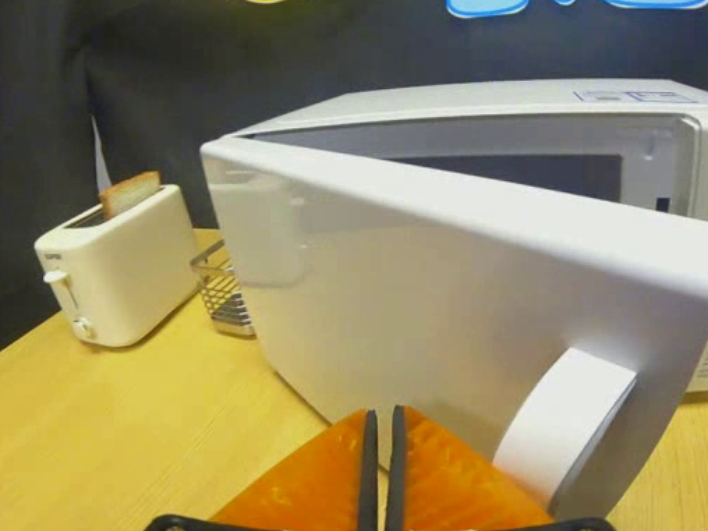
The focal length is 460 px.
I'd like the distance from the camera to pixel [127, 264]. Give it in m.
The depth is 0.503 m.
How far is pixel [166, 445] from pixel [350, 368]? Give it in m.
Estimated: 0.234 m.
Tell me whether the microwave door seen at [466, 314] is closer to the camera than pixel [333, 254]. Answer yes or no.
yes
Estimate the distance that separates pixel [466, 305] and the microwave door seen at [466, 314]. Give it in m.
The distance is about 0.003 m.
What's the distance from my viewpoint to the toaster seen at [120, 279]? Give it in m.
Maybe 0.491 m.
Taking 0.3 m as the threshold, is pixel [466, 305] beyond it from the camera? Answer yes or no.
no
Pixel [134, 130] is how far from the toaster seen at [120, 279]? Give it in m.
Roughly 0.543 m in a straight line.
